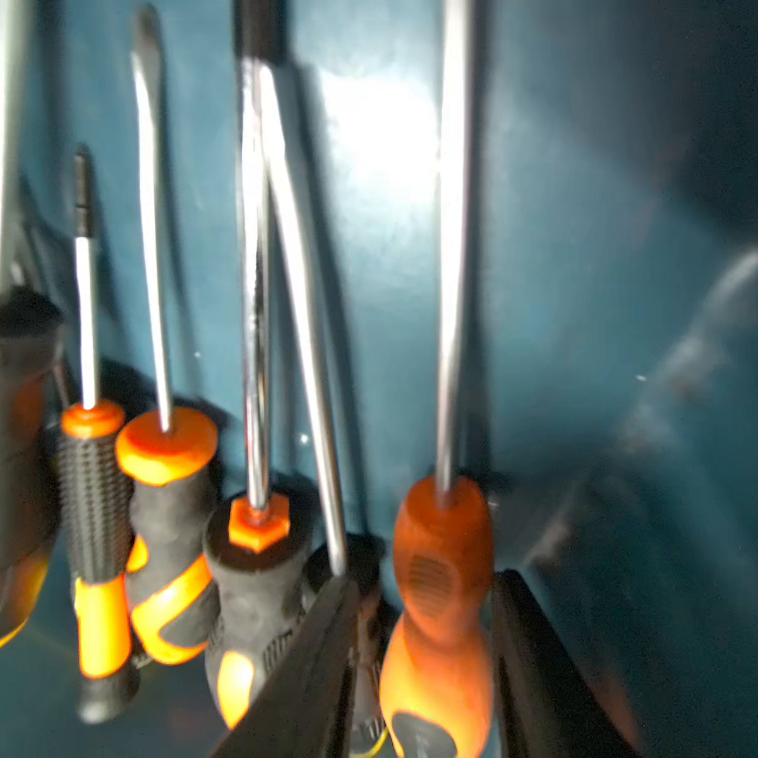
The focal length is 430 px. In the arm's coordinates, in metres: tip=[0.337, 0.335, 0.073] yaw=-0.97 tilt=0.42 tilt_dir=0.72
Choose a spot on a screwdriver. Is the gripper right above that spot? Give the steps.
Screwdriver: pixel (440, 538)
Where the gripper would land: (443, 613)
Error right in the picture ≈ -0.001 m
Error up in the picture ≈ 0.019 m
Picture right, in the arm's axes = (cos(yaw), sin(yaw)) = (cos(-0.97), sin(-0.97)) = (0.565, -0.825)
Picture up, in the arm's axes = (-sin(yaw), cos(yaw)) = (0.825, 0.565)
Move = error right · picture right + error up · picture up = -0.001 · (0.565, -0.825) + 0.019 · (0.825, 0.565) = (0.015, 0.012) m
Goal = tip + move = (0.337, 0.335) + (0.015, 0.012) = (0.352, 0.347) m
Distance to move = √(0.015² + 0.012²) = 0.019 m
Lined up (within 0.02 m)? 0.019 < 0.02, so yes
